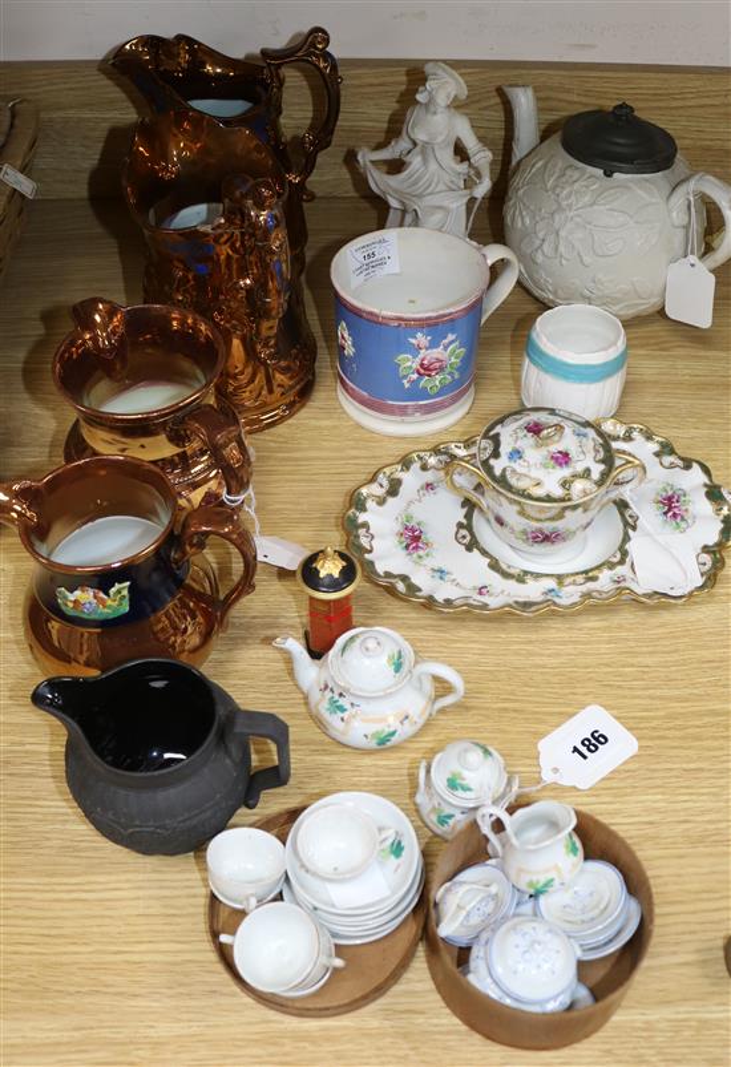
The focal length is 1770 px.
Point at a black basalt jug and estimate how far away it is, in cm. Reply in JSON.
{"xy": [161, 752], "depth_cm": 88.2}
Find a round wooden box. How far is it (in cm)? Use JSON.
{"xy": [589, 973], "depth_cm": 82.3}
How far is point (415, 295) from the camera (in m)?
1.093
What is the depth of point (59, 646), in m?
0.907
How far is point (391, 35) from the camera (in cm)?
120.0
